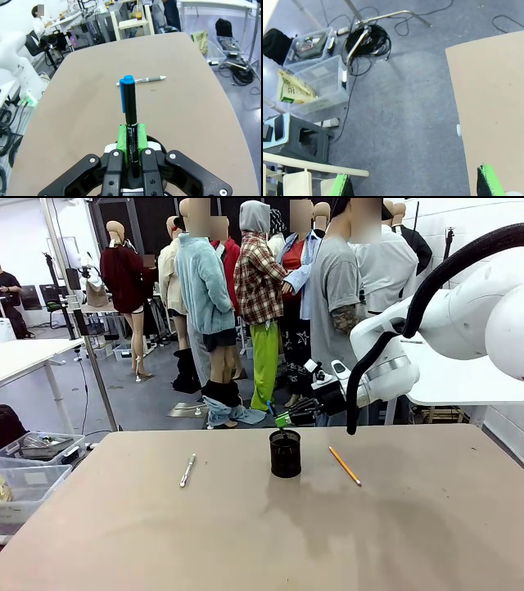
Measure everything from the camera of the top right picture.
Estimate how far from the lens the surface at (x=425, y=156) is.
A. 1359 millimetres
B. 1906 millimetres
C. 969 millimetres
A. 1359 millimetres
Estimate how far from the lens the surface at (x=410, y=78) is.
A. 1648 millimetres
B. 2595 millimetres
A. 1648 millimetres
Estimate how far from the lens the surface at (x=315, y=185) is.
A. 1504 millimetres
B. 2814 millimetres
A. 1504 millimetres
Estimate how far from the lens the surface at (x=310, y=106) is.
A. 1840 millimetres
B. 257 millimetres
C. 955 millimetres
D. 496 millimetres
A. 1840 millimetres
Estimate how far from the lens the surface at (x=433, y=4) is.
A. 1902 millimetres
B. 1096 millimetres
A. 1902 millimetres
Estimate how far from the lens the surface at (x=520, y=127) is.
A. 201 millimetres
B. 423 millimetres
B. 423 millimetres
